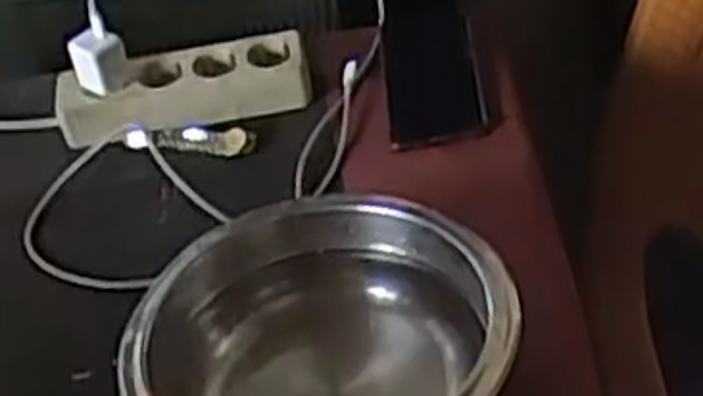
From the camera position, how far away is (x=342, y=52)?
103.6 cm

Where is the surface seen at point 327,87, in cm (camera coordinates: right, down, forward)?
(-2.0, -9.4, 103.3)

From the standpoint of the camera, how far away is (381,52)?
3.294ft

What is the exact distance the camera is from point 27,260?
0.85 metres

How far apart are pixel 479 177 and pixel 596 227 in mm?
258

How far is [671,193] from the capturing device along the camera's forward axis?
3.716ft

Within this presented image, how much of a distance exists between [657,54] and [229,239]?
52.7 centimetres

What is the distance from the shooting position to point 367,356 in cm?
78.4

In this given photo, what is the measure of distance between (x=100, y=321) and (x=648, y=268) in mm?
551

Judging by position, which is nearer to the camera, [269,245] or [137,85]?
[269,245]

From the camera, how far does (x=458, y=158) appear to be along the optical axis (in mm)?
906

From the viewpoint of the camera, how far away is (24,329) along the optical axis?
82.4cm

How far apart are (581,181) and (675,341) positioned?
184 mm

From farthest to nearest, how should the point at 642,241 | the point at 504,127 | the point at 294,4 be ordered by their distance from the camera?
the point at 294,4 > the point at 642,241 > the point at 504,127

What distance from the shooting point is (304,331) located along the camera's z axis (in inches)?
30.39

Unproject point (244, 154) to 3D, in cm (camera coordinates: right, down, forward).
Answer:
(-8.2, -3.3, 94.3)

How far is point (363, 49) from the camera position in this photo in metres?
1.04

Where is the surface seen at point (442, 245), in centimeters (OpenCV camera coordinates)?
(5.7, 2.9, 75.2)

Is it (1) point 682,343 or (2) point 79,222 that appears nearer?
(2) point 79,222

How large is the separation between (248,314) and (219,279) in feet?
0.09

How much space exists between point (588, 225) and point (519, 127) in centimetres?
24.7

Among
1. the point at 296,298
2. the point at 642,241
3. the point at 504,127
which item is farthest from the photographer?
the point at 642,241

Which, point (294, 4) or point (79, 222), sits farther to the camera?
point (294, 4)
